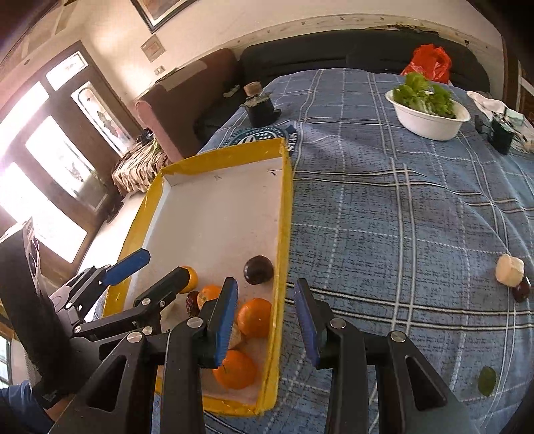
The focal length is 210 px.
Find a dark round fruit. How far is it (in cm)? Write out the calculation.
Position in the image: (258, 270)
Edges: (253, 257), (262, 282)
Size in the image = √((262 - 253)² + (282 - 257)²) = 27 px
True size ≈ 2.6 cm
Distance from the camera = focal length × true size / size in the image = 210 × 2.6 / 27 = 20.2 cm
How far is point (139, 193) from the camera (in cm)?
217.8
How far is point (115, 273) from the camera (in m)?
0.161
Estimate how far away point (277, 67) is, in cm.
114.8
